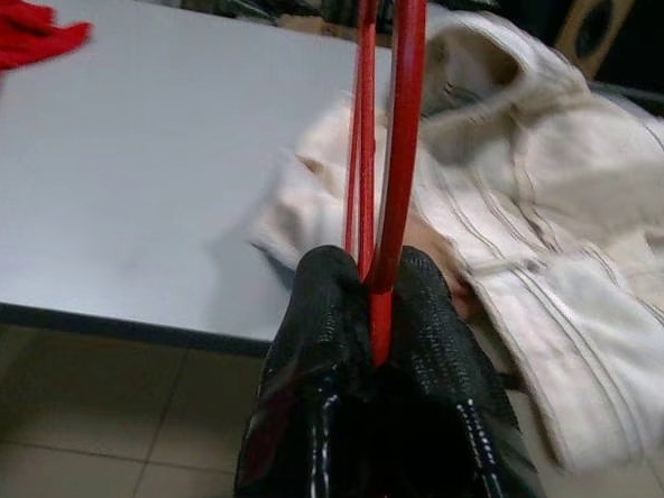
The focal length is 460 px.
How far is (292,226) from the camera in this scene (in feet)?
0.807

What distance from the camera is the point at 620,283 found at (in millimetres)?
262

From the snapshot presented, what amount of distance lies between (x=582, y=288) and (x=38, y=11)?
62.2 cm

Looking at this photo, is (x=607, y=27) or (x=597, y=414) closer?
(x=597, y=414)

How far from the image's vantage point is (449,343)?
62mm

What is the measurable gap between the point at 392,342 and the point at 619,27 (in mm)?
994

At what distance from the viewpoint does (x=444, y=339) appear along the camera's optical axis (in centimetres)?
6.3

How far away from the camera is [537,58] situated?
1.022 feet

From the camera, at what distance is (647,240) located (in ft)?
1.063

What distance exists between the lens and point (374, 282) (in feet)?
0.234

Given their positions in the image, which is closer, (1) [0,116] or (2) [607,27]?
(1) [0,116]

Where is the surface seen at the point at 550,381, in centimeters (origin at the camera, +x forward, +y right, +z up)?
(20.4, 9.7, -5.9)

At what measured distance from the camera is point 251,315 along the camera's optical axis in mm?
252

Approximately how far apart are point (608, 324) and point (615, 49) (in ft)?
2.712

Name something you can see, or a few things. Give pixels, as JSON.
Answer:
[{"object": "red hanger", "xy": [400, 120]}]

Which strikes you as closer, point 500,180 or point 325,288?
point 325,288

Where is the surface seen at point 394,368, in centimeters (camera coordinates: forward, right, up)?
(6.2, 0.8, -1.6)

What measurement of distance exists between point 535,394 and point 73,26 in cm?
62.9
